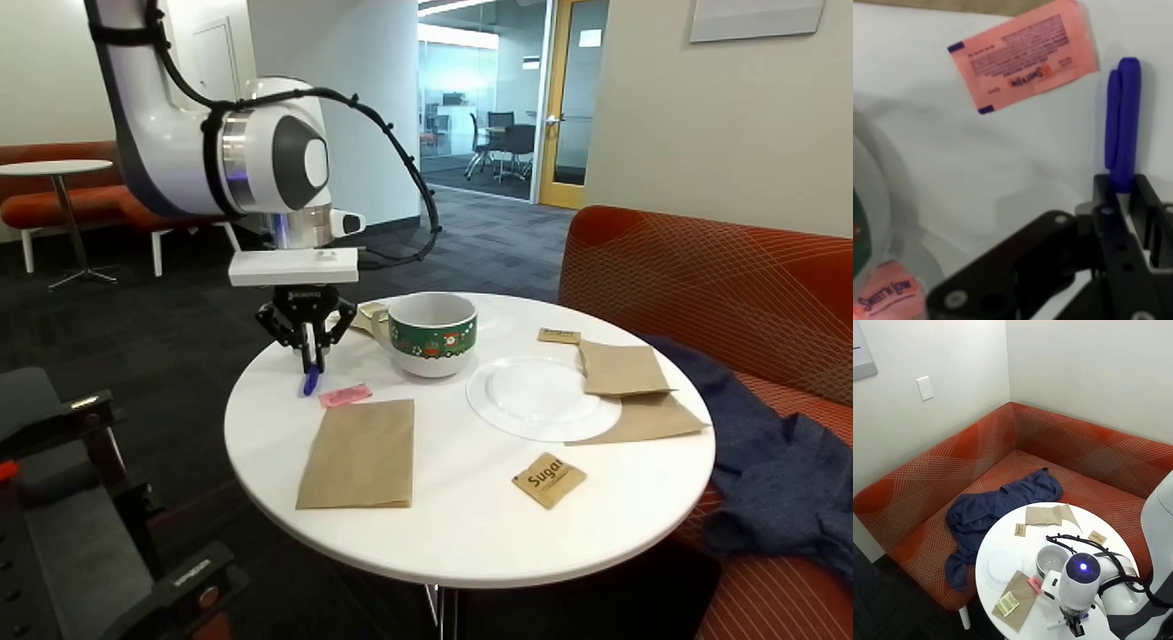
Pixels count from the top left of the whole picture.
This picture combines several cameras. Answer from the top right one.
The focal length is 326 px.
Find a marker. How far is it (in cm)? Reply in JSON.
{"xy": [1127, 120], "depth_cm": 14.6}
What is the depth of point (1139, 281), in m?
0.081
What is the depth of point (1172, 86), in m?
0.157
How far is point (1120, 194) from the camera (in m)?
0.163
